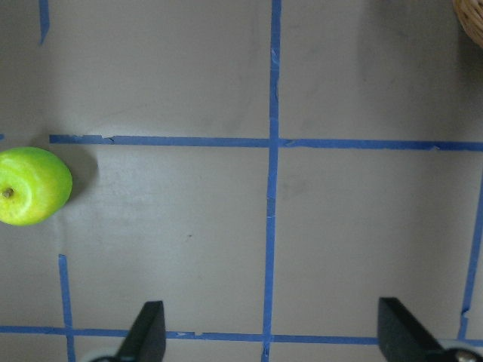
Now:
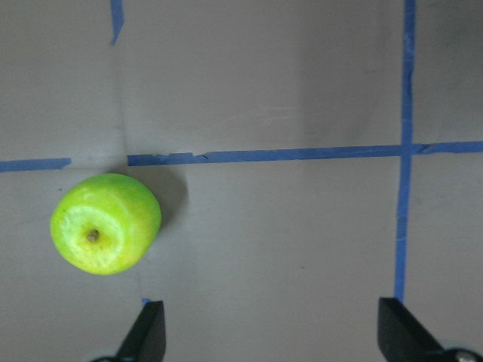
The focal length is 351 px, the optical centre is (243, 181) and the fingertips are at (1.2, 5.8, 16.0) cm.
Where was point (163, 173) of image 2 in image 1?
[77, 151]
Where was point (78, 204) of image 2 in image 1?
out of view
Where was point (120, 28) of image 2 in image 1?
[46, 32]
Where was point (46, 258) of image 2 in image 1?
out of view
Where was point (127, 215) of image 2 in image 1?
[34, 177]
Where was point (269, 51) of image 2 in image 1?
[165, 56]
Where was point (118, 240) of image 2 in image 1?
[26, 197]
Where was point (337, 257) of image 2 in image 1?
[219, 229]
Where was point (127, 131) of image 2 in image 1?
[49, 115]
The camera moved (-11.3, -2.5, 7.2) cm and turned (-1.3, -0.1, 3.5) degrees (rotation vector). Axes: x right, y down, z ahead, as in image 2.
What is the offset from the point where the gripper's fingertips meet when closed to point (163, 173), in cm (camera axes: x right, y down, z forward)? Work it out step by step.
Match in image 1: (77, 151)
Lens distortion: small
Corrected for the turn = (77, 151) rotated by (1.3, 0.1, -3.5) degrees = (76, 153)
Parallax in x = 76 - 163 = -87 px
Pixels from centre = 76 - 243 = -167 px
Depth = (focal length × move right - pixels from centre × move ahead) / parallax = (351 × (-11.3) - (-167) × 7.2) / (-87) = (-3966.3 - (-1202.4)) / (-87) = -2763.9 / (-87) = 31.8 cm
Right of the camera = (x - centre x) × depth / focal length = (163 - 243) × 31.8 / 351 = -7.2 cm
Down from the camera = (y - centre y) × depth / focal length = (173 - 181) × 31.8 / 351 = -0.7 cm
Offset = (right, down, depth) - fingertips = (-7.2, -0.7, 31.8) - (1.2, 5.8, 16.0) = (-8.4, -6.5, 15.8) cm
Between the fingers? no
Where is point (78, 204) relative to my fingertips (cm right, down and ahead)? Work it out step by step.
Match in image 1: out of view, so can't triangulate
Estimated depth ≈ 26.5 cm
Right of the camera = (x - centre x) × depth / focal length = (78 - 243) × 26.5 / 351 = -12.5 cm
Down from the camera = (y - centre y) × depth / focal length = (204 - 181) × 26.5 / 351 = 1.7 cm
Offset = (right, down, depth) - fingertips = (-12.5, 1.7, 26.5) - (1.2, 5.8, 16.0) = (-13.7, -4.1, 10.5) cm
Between the fingers? no
